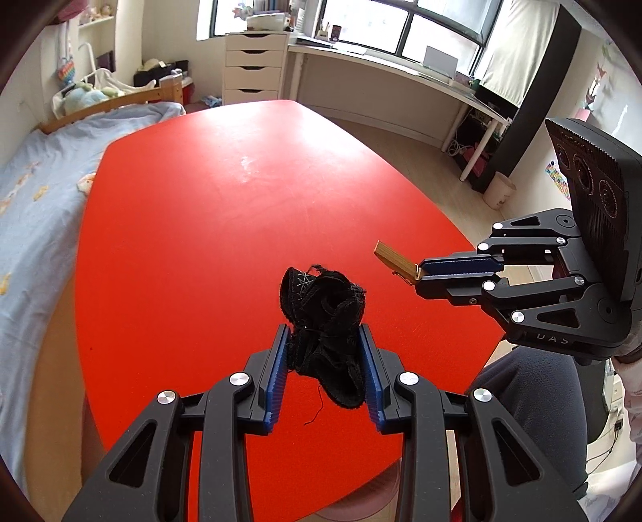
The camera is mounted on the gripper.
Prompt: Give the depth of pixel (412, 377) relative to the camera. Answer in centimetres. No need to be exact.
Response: 8 cm

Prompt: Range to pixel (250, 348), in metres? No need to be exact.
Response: 0.20 m

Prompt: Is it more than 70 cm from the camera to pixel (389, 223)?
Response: nope

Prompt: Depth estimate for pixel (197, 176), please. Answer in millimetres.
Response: 315 mm

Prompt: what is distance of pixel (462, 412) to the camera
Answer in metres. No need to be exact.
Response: 0.06 m

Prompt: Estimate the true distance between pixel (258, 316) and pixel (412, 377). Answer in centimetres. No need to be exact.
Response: 17 cm

